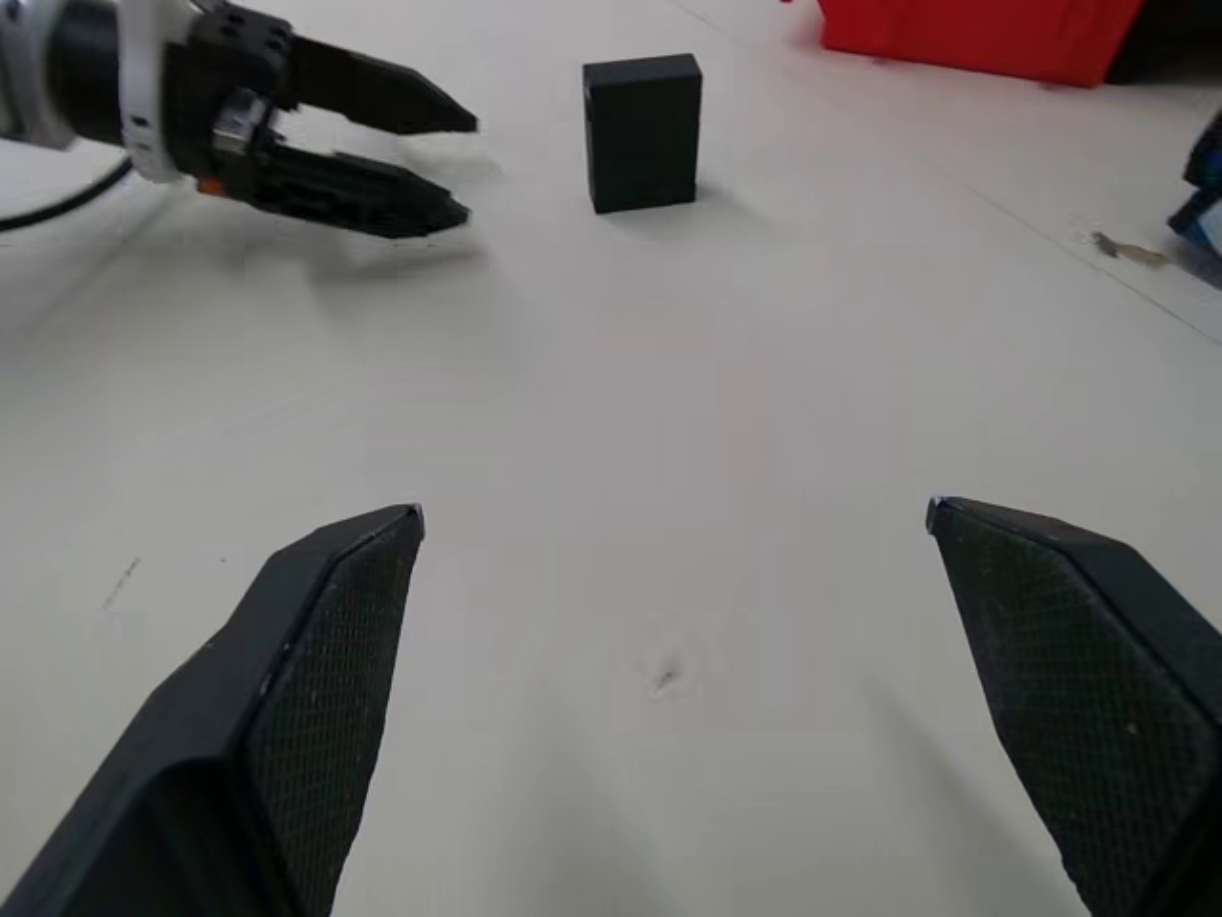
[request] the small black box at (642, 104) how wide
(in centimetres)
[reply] 4 centimetres
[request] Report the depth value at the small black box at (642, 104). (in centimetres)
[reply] 29 centimetres
